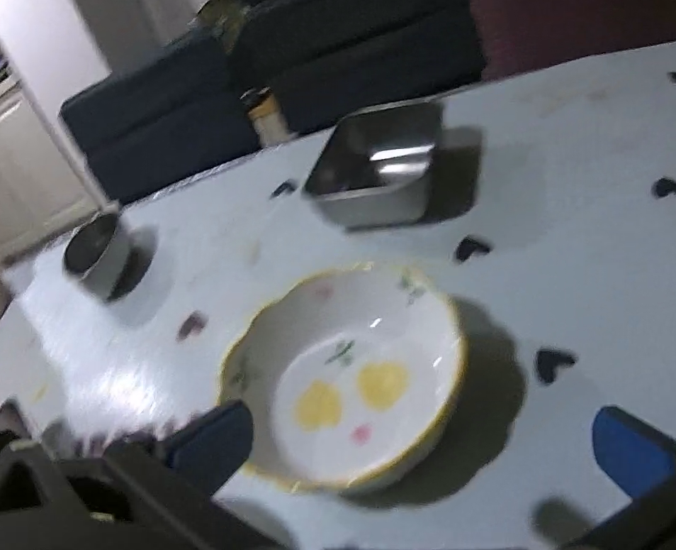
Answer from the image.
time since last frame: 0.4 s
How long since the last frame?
It has been 0.4 s since the last frame.
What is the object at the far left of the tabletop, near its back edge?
a small cup or bowl
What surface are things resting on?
a pale table with dark heart shapes
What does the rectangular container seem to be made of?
It seems to be made of shiny metal.
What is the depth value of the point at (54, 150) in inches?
86.0 in
